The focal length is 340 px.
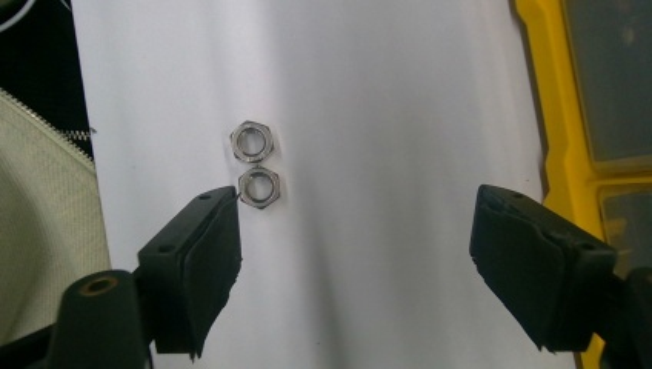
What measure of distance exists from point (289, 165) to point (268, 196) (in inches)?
0.82

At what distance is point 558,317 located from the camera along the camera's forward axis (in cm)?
6.7

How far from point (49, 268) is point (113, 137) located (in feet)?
0.333

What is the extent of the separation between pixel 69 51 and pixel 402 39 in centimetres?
20.9

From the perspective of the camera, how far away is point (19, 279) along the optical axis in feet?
0.629

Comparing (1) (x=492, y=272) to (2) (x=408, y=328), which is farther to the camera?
(2) (x=408, y=328)

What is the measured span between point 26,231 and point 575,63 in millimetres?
324

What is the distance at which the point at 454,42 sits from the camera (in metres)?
0.204

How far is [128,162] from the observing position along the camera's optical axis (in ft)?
0.573

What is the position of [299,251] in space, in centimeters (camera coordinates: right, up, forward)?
(-1.5, -3.7, 18.5)

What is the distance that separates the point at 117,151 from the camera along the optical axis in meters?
0.174

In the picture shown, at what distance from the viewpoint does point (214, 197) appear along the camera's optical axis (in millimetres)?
89

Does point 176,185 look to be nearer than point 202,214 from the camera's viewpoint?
No

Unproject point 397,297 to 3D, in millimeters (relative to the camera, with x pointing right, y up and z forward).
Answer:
(41, -65, 191)

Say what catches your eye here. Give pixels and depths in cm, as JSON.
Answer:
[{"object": "white table", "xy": [385, 116], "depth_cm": 19.5}]

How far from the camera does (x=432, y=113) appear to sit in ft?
0.654

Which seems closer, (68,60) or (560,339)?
(560,339)

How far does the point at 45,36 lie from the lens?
0.204 m
